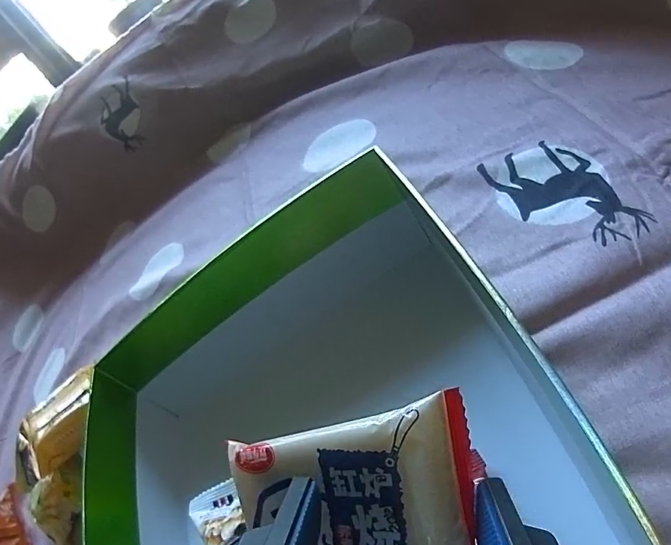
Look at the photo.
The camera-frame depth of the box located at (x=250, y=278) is 9 inches.
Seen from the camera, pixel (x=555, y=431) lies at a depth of 6 inches.
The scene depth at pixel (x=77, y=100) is 22 inches.
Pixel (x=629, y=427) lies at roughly 6 inches from the camera.
